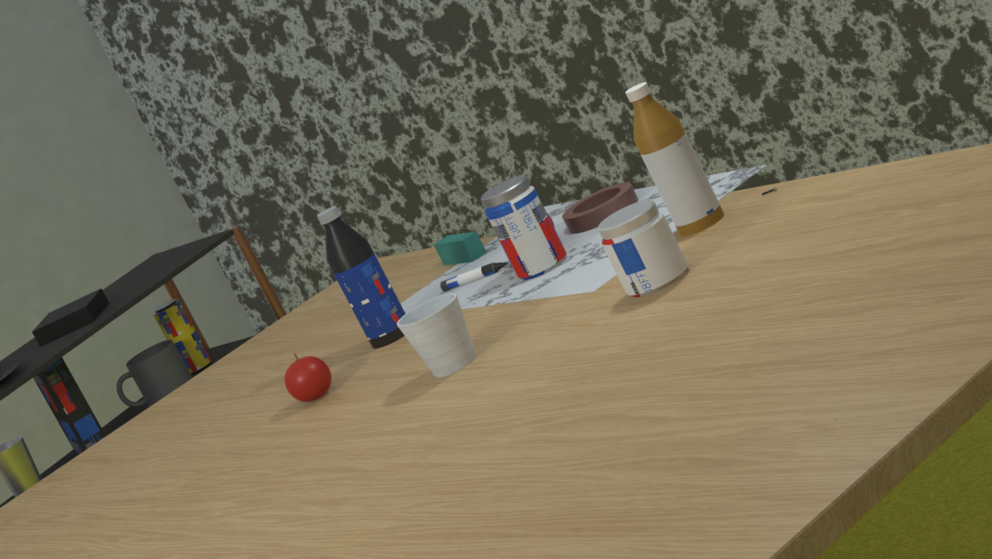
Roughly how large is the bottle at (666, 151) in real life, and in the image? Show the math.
Actual size ~ 20.4 cm
Opposite edges: (635, 86), (704, 229)
Apparent size = sqrt((704 - 635)**2 + (229 - 86)**2) = 159 px
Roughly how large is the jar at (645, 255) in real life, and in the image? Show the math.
Actual size ~ 11.1 cm
Opposite edges: (622, 208), (662, 289)
Apparent size = sqrt((662 - 622)**2 + (289 - 208)**2) = 90 px
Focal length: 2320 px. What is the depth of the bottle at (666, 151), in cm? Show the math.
Depth = focal length * actual size / apparent size = 2320 * 20.4 / 159 = 297.7 cm
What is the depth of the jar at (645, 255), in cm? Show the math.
Depth = focal length * actual size / apparent size = 2320 * 11.1 / 90 = 286.1 cm
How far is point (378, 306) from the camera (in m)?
3.196
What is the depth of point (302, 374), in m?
3.084
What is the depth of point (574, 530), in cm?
218.3
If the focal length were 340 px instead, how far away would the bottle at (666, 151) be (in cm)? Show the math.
Depth = focal length * actual size / apparent size = 340 * 20.4 / 159 = 43.6 cm
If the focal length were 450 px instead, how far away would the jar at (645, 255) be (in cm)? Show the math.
Depth = focal length * actual size / apparent size = 450 * 11.1 / 90 = 55.5 cm
